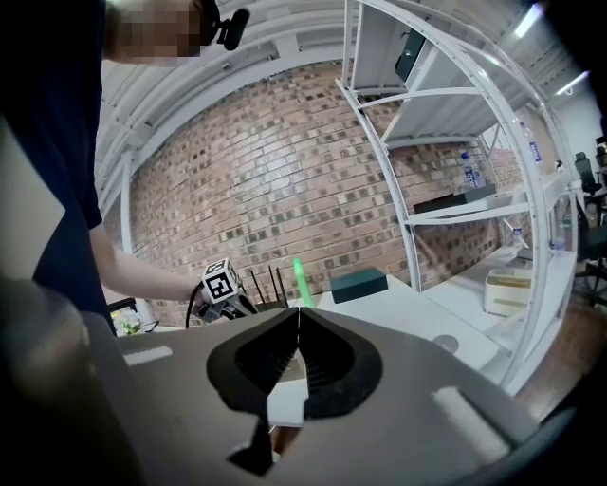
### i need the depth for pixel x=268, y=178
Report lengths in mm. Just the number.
745

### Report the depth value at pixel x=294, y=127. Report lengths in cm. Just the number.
71.1

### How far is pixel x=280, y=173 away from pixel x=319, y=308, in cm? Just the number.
69.8

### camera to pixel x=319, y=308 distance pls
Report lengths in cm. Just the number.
57.5

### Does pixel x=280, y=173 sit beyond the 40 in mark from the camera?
No

